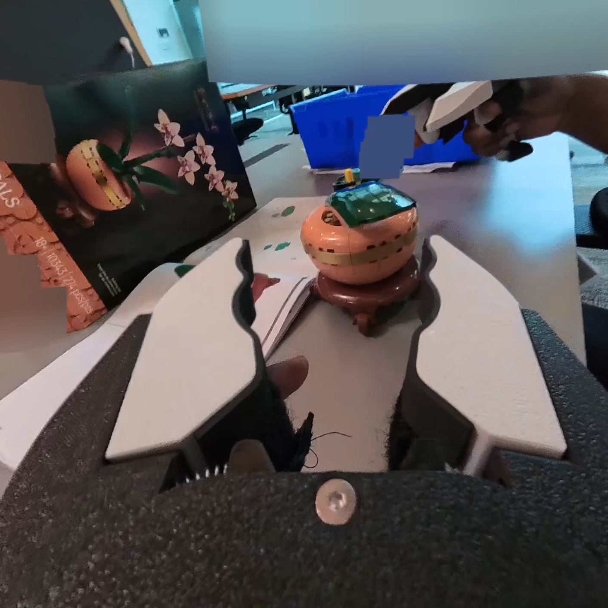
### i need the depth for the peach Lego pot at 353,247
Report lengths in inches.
7.8 inches.

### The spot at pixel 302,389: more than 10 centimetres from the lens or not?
yep

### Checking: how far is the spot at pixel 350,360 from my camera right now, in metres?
Looks like 0.224 metres.

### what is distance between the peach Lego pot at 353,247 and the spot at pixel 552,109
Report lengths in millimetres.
It comes to 245 millimetres.

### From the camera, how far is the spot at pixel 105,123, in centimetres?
Roughly 31.1 centimetres from the viewpoint.

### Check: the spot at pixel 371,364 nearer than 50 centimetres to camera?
yep

